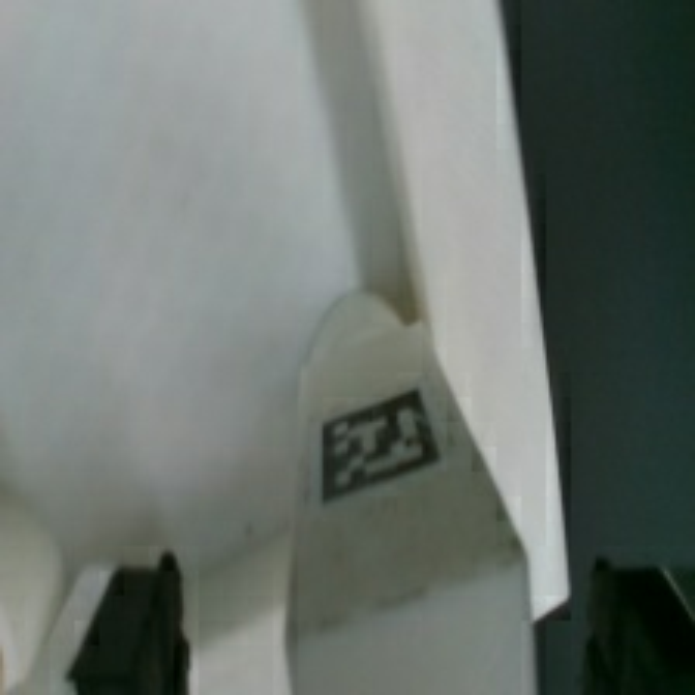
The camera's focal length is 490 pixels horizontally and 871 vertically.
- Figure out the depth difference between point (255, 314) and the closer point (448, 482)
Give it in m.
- 0.072 meters.
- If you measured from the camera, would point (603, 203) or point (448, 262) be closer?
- Point (448, 262).
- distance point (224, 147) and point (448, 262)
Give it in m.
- 0.066 meters.
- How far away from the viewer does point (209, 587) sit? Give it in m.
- 0.152 meters.
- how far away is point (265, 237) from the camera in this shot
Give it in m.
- 0.143 meters.
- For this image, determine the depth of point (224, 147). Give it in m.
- 0.139 meters.
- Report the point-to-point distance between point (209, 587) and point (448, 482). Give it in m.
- 0.101 meters.
